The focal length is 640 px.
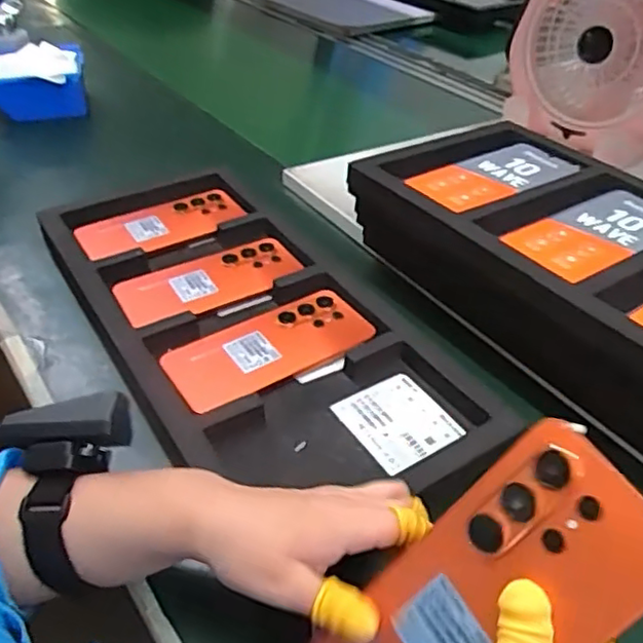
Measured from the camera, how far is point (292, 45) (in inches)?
52.34

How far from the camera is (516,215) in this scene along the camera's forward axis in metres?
0.538

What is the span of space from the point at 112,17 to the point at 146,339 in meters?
1.324

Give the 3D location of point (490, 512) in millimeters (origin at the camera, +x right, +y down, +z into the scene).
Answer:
(74, 83, 280)

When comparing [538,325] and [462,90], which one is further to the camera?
[462,90]

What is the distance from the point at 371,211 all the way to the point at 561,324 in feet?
0.698

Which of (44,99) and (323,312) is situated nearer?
(323,312)

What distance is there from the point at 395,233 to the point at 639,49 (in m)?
0.427

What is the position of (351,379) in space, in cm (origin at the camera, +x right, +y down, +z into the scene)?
(2.5, 4.7, 52.0)

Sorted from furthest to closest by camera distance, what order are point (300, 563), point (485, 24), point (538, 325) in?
point (485, 24) → point (538, 325) → point (300, 563)

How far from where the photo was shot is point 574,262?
1.601ft

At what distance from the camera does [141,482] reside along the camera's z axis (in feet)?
1.179

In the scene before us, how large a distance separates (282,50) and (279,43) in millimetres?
31

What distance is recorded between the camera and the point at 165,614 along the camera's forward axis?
37.8 centimetres

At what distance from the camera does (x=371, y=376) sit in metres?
0.521

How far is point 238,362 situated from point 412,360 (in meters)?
0.141

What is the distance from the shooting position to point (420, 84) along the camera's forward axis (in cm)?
115.2

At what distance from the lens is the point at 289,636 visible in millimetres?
377

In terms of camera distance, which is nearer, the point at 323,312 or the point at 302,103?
the point at 323,312

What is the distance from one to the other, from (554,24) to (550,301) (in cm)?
53.8

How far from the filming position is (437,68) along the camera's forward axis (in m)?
1.182

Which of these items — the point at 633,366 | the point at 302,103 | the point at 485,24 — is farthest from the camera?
the point at 485,24

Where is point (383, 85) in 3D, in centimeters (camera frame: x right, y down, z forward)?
(11.5, -43.5, 118.6)
